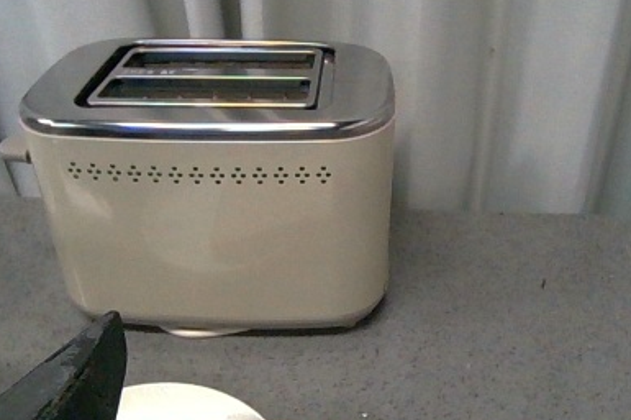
### Does the toaster at column 215, row 174 measure less than 30 cm from side to side?
Yes

### i need the depth for the toaster at column 215, row 174
About 41.2 cm

